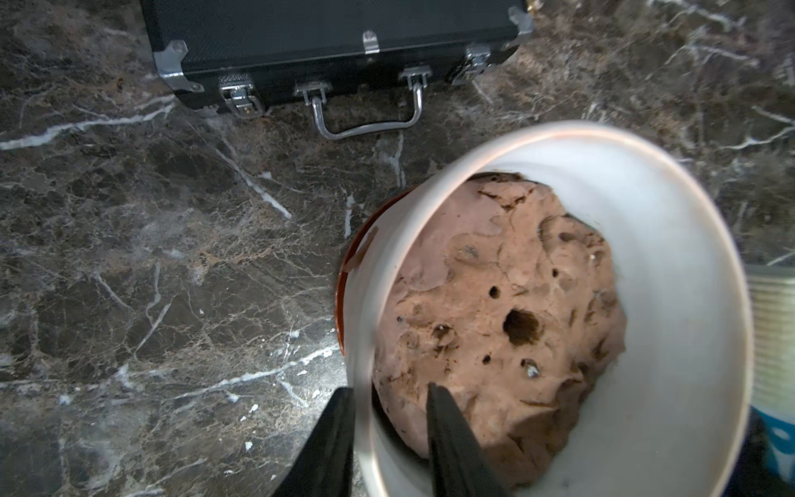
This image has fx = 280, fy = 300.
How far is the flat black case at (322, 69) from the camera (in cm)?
22.6
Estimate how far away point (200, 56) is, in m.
0.193
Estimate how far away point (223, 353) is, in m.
0.249
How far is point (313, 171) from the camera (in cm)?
26.8
